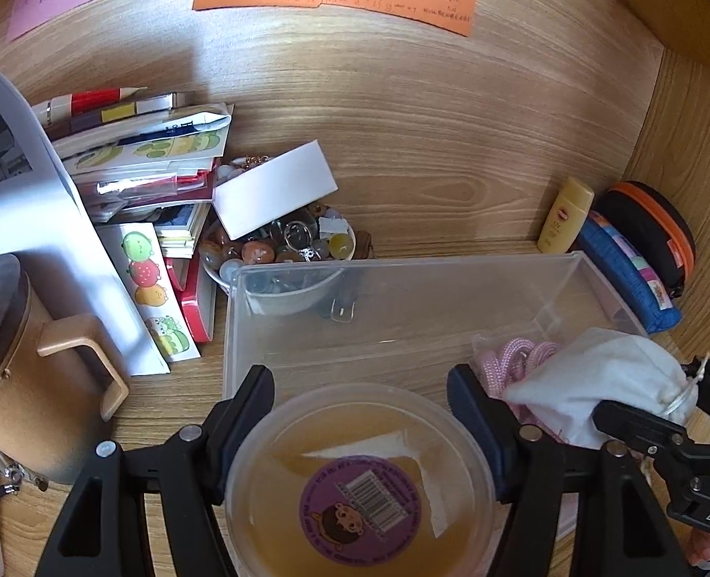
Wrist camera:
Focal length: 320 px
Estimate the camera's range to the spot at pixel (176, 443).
2.6 inches

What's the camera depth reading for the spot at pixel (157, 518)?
4.5 inches

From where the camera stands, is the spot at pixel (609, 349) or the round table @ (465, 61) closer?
not visible

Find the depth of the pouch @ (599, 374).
4.5 inches

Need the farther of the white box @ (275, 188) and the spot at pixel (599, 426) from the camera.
the white box @ (275, 188)

